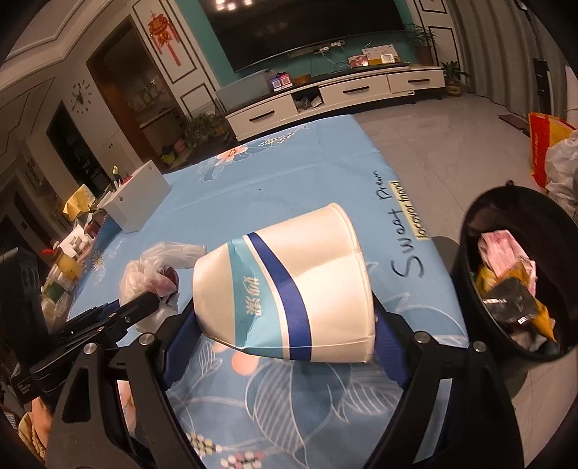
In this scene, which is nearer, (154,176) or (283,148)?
(283,148)

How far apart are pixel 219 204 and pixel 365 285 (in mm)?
358

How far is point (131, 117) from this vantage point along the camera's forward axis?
82.18 inches

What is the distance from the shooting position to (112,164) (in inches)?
89.68

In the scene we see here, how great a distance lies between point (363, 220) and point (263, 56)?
2019 mm

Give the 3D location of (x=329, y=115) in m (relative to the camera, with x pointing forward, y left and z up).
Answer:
(1.704, -0.374, 1.028)

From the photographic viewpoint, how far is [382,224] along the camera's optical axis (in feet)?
0.743

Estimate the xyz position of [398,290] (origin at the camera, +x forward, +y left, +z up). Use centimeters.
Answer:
(17.2, -9.7, -4.8)

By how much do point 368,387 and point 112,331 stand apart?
0.192 m

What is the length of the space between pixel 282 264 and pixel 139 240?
49.8 cm

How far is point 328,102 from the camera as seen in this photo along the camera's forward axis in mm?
1580

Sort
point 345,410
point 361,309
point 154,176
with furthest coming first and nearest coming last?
point 154,176 → point 345,410 → point 361,309

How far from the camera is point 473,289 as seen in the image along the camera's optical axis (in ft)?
0.426

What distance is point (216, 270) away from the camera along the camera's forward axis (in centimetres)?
10.4

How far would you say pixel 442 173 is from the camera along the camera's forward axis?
32.16 inches

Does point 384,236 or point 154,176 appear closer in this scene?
point 384,236

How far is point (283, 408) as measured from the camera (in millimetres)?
137

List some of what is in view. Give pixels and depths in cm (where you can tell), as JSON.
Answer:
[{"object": "black trash bin", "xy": [520, 281]}, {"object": "bag", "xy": [152, 271], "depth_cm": 17.6}]
